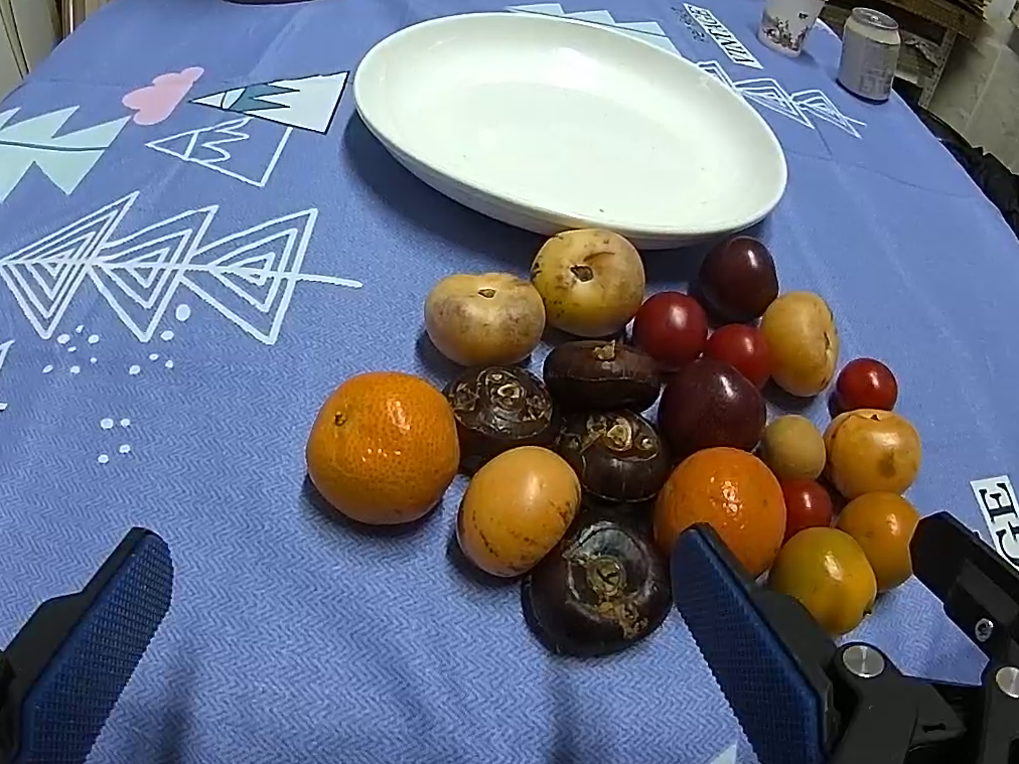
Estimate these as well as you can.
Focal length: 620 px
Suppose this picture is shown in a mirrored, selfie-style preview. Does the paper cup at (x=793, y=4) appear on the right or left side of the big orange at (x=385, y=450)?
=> Left.
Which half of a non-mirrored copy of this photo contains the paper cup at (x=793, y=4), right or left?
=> Right.
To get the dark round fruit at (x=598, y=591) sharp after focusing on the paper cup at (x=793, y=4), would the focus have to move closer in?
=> Yes.
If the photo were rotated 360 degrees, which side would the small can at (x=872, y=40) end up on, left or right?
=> Right.
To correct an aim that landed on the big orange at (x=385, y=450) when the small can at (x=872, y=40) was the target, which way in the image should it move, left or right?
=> Right.
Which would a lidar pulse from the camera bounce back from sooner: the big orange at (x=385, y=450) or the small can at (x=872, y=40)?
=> The big orange.
